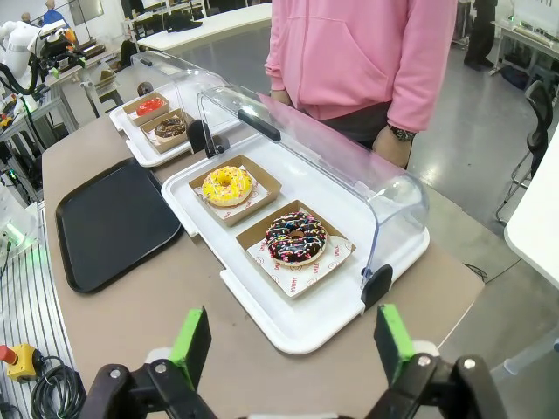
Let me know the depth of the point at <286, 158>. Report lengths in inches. 26.6in.
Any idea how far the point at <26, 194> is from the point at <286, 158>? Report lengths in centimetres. 236.1cm.
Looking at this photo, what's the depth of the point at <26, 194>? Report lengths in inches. 75.1in.
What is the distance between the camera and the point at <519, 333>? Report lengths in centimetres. 102.7cm.
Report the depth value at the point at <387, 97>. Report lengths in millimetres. 638mm.
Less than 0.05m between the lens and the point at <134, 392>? No.
